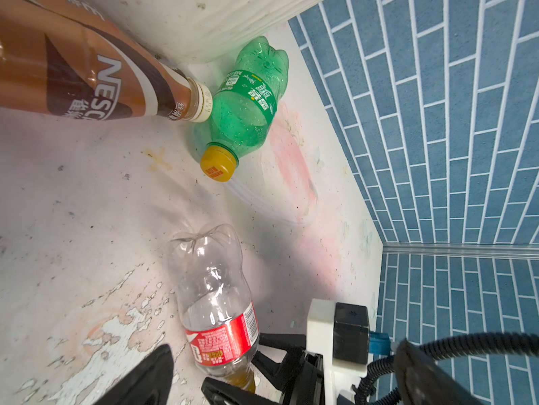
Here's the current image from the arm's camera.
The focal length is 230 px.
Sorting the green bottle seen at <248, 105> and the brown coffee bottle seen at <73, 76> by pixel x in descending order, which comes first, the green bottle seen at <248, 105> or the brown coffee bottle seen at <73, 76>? the green bottle
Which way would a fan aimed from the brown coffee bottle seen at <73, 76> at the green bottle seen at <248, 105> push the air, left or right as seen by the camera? right
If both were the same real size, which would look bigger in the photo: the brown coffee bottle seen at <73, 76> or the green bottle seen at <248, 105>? the brown coffee bottle
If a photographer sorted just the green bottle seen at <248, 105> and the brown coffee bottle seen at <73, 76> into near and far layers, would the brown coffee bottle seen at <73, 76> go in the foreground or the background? the foreground
